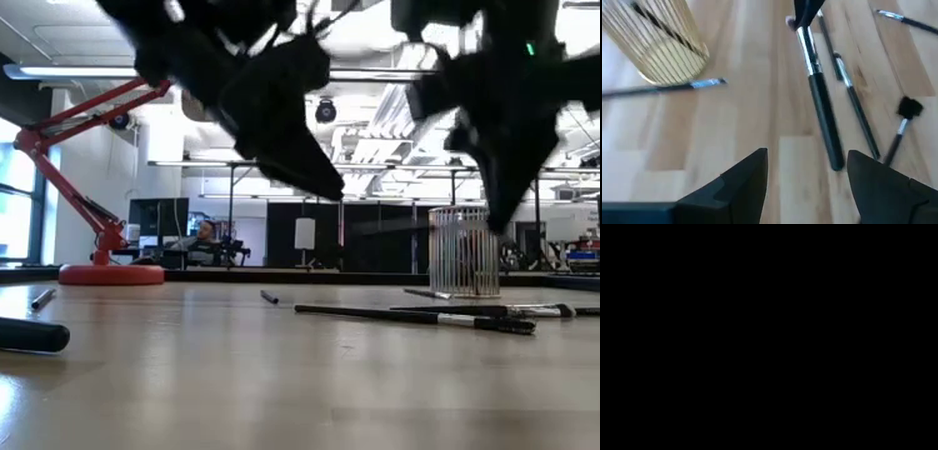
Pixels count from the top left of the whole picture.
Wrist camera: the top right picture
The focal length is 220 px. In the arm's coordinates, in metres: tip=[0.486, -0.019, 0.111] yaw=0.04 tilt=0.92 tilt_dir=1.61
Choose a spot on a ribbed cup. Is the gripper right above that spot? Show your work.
Ribbed cup: pixel (659, 36)
Spot straight below the gripper: (804, 203)
Error right in the image ≈ -0.148 m
Error up in the image ≈ 0.152 m
Image right, in the arm's axes = (cos(yaw), sin(yaw)) = (cos(0.04), sin(0.04)) = (0.999, 0.040)
Image up, in the arm's axes = (-sin(yaw), cos(yaw)) = (-0.040, 0.999)
Move = error right × image right + error up × image up = -0.148 × (0.999, 0.040) + 0.152 × (-0.040, 0.999) = (-0.154, 0.146) m
Goal = tip + move = (0.486, -0.019) + (-0.154, 0.146) = (0.332, 0.127) m
Length of the move = √((-0.154)² + 0.146²) = 0.212 m
Lined up (within 0.02 m)? 0.212 ≥ 0.02, so no
